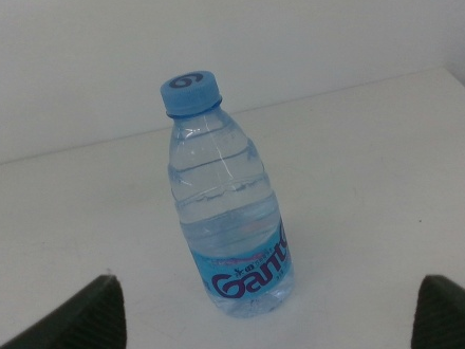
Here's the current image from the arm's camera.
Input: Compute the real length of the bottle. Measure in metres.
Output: 0.162 m
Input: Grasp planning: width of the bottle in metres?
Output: 0.061 m
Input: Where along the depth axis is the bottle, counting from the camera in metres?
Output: 0.283 m
